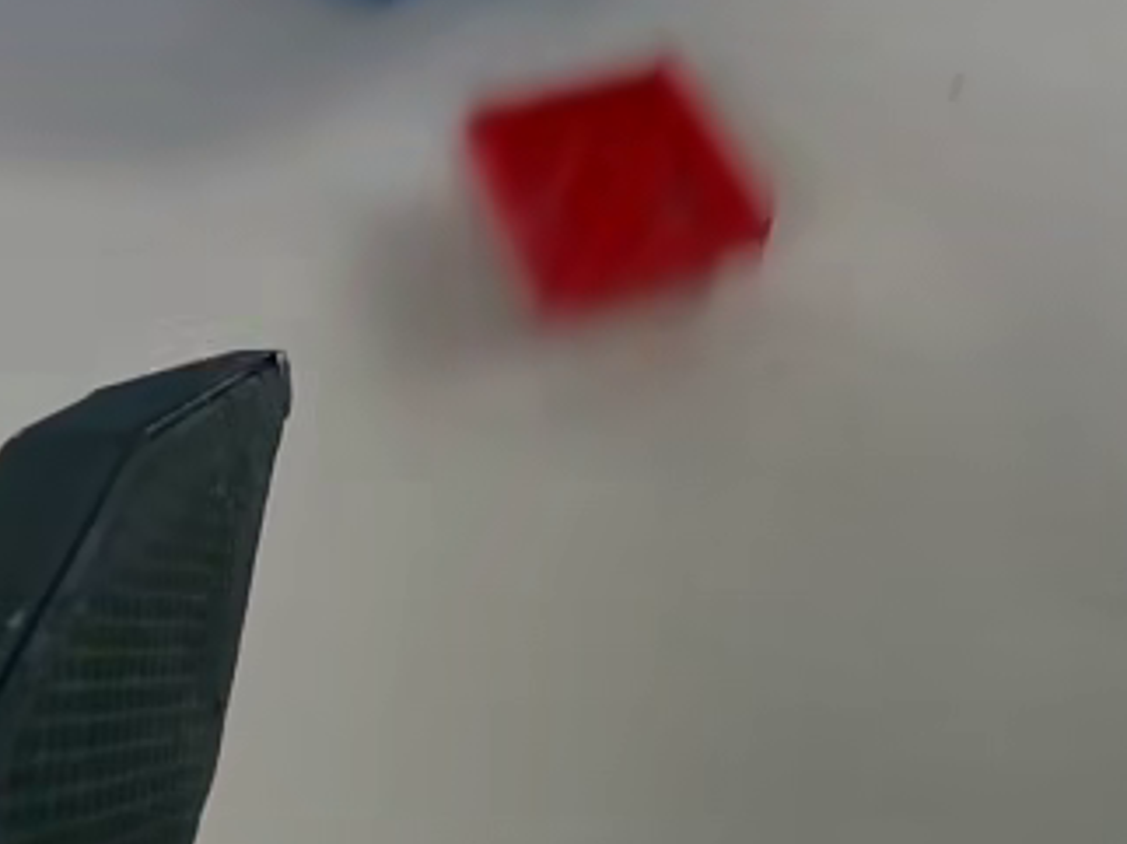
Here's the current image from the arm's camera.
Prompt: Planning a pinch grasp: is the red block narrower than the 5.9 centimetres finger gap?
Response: Yes.

